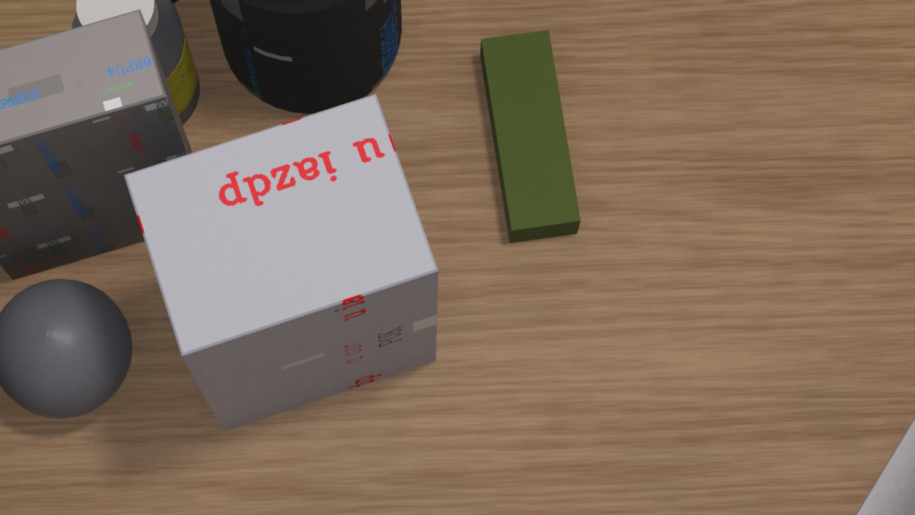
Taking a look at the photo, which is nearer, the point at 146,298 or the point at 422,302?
the point at 422,302

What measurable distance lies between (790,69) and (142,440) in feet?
1.053

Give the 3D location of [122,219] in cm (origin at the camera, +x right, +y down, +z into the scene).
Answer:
(-13.6, -1.5, 85.0)

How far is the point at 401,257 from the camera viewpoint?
0.725 m

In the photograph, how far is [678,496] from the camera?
2.840 feet

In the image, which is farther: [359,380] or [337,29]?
[359,380]

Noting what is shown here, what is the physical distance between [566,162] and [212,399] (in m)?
0.185

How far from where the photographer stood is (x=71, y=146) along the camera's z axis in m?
0.748

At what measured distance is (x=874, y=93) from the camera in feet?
2.986

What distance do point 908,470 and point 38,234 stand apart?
36.7cm

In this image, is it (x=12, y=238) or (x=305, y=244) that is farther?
(x=12, y=238)

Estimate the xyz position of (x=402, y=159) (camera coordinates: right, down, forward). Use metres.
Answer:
(-0.024, -0.042, 0.899)

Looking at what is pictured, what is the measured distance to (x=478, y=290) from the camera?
2.906ft

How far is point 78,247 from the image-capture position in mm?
867

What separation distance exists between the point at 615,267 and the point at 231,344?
0.221 meters

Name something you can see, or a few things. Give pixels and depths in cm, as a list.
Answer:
- box [291, 262]: 72.4 cm

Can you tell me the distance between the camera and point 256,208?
2.390 ft

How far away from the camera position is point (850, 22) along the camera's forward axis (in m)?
0.918
